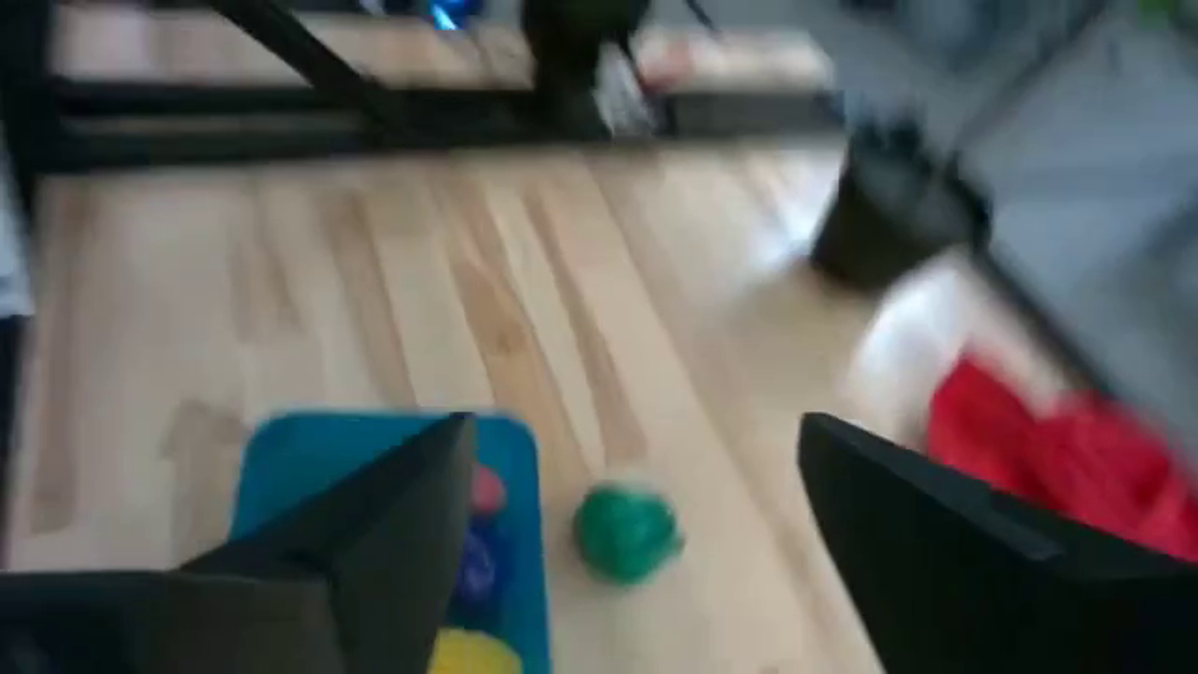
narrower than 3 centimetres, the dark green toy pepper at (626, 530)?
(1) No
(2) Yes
1
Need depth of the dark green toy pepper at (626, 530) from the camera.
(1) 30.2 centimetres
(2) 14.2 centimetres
1
